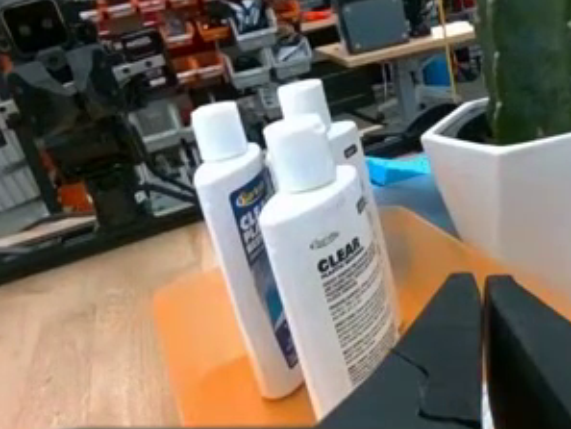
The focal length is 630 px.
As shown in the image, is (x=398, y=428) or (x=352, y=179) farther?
(x=352, y=179)

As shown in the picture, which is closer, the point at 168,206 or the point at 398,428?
the point at 398,428

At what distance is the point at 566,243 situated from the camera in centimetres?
32.0

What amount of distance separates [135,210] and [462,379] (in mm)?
715

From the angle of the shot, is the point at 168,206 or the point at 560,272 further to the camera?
the point at 168,206

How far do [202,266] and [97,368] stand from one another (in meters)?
0.156

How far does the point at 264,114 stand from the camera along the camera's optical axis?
2310mm

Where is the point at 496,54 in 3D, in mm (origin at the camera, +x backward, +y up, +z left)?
(-333, 90, -119)

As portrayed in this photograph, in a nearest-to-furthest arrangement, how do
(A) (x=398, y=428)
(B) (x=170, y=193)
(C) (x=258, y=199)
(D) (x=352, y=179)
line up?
1. (A) (x=398, y=428)
2. (D) (x=352, y=179)
3. (C) (x=258, y=199)
4. (B) (x=170, y=193)

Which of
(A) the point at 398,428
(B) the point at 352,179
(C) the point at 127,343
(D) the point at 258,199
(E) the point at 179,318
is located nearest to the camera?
(A) the point at 398,428

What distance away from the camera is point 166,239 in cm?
73.6

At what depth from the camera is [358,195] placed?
0.291m

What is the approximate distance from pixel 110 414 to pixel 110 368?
0.202 ft

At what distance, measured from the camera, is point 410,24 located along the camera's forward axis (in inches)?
94.62

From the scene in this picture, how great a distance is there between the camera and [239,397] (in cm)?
41.5

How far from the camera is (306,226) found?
27.2 cm

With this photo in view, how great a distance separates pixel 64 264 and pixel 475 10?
0.556 metres

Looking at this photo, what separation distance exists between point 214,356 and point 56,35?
0.310m

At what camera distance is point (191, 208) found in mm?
763

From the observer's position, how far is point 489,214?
0.339m

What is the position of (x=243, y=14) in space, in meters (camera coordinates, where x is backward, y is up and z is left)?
(-2.195, 0.690, 0.137)

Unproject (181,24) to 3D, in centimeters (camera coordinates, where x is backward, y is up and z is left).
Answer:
(-223.2, 65.6, 34.4)

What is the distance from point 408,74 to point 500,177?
93.81 inches
